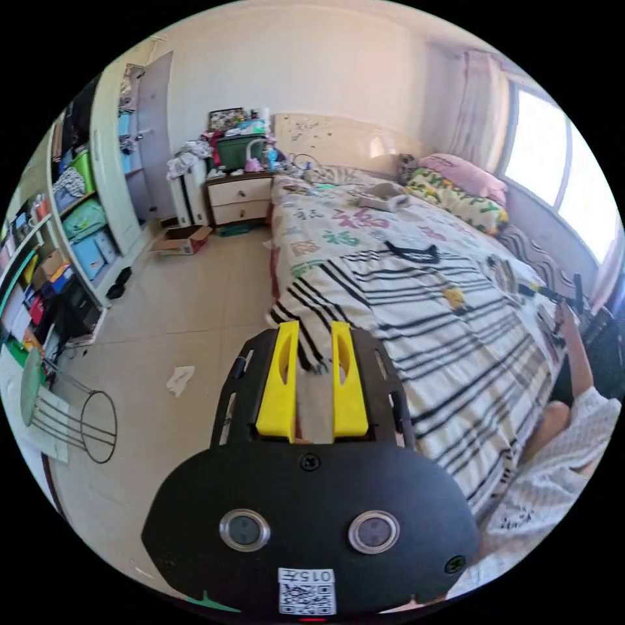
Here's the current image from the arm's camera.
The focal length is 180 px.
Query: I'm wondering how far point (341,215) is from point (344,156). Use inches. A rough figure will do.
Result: 62 inches.
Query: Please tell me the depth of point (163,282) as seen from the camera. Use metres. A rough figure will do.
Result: 1.09 metres.
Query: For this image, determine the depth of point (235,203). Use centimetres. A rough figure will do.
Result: 130 centimetres.
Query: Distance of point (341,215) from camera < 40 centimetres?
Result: No.
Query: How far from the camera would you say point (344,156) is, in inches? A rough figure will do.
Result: 59 inches.
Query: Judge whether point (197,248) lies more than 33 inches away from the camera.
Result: Yes.
